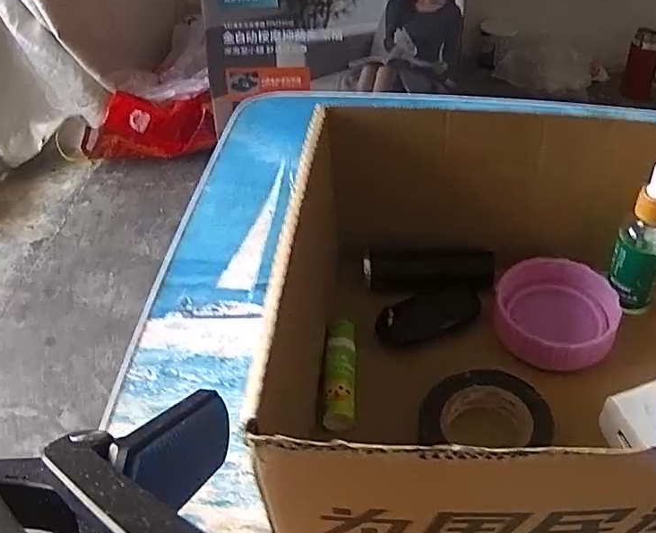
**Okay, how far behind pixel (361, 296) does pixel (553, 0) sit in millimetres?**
By about 1209 millimetres.

